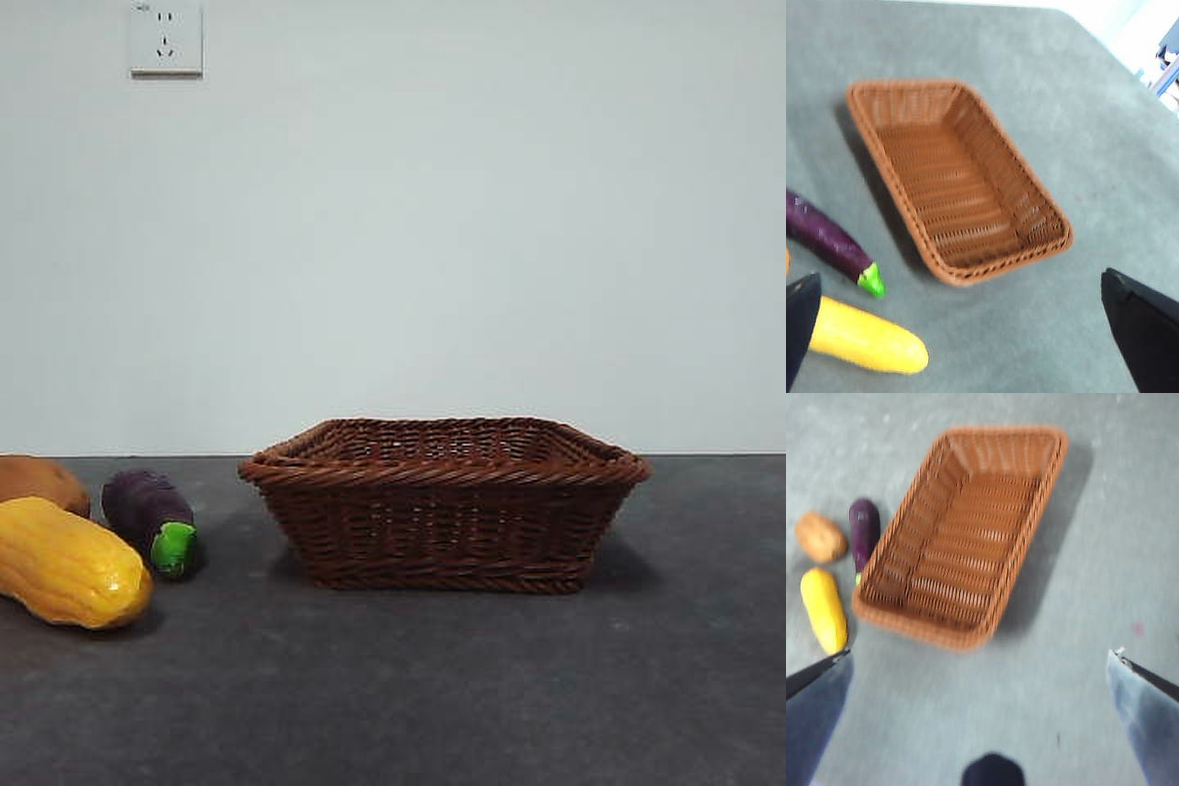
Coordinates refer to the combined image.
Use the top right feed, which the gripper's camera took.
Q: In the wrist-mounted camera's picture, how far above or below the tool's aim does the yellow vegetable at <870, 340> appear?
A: Go 16.1 centimetres down.
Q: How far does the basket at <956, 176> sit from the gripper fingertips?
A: 43.4 centimetres, roughly.
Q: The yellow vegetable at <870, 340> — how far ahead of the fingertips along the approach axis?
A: Estimated 17.2 centimetres.
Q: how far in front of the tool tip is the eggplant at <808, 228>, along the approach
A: Around 25.1 centimetres forward.
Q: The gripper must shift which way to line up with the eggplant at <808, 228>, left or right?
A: Left, judging by the image.
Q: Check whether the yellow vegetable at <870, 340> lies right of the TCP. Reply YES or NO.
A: NO
